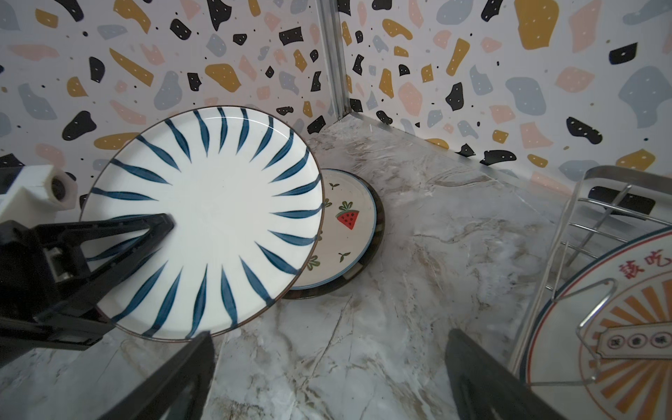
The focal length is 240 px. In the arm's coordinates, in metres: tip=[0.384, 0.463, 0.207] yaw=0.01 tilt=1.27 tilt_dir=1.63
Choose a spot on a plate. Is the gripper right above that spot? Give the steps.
Plate: pixel (220, 167)
Going straight down, the gripper lands at: (363, 413)
Offset right in the image ≈ -0.109 m
Offset up in the image ≈ 0.160 m
Image right, in the arm's axes = (cos(yaw), sin(yaw)) = (cos(0.01), sin(0.01)) = (1.000, 0.010)
Image up, in the arm's axes = (-sin(yaw), cos(yaw)) = (-0.010, 1.000)
Move = offset right · image right + offset up · image up = -0.109 · (1.000, 0.010) + 0.160 · (-0.010, 1.000) = (-0.111, 0.159) m
Target = tip + move = (0.384, 0.463) + (-0.111, 0.159) = (0.273, 0.622) m
Distance to move = √((-0.111)² + 0.159²) = 0.194 m
Lined up (within 0.02 m)? 0.194 ≥ 0.02, so no
